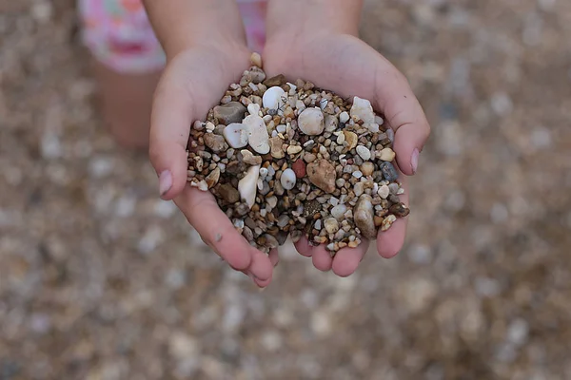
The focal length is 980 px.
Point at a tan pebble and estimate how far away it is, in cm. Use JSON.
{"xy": [365, 217], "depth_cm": 46.3}
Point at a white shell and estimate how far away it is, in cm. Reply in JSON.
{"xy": [249, 185], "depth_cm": 46.8}
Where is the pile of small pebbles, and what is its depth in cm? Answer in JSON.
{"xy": [296, 163], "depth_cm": 48.0}
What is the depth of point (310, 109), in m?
0.484
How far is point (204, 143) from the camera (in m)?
0.475
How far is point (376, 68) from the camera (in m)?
0.485
